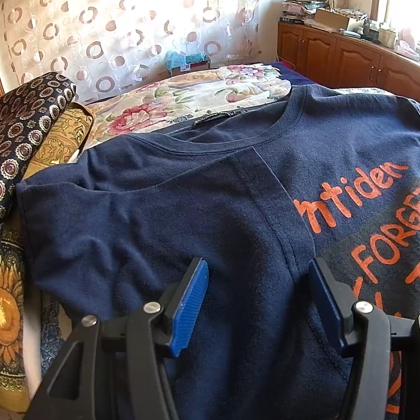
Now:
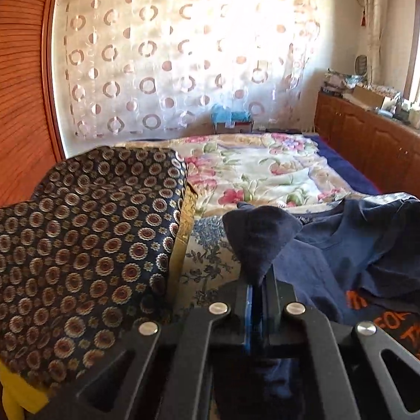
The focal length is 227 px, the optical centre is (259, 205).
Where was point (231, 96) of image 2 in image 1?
[184, 40]
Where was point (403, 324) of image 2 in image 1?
[407, 256]
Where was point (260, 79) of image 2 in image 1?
[212, 18]
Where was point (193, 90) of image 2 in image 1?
[142, 43]
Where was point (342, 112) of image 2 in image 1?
[305, 38]
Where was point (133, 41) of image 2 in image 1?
[73, 13]
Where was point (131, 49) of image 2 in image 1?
[72, 20]
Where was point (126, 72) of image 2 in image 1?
[70, 44]
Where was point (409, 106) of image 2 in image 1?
[378, 26]
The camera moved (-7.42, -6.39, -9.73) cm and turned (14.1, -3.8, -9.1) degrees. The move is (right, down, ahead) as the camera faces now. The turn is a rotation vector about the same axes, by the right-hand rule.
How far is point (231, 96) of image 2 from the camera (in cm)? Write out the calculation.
Match in image 1: (184, 40)
Lens distortion: too large to triangulate
Depth ~ 180.6 cm
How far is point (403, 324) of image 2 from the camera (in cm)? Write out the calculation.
Match in image 1: (407, 256)
Lens distortion: too large to triangulate
Depth ~ 19.8 cm
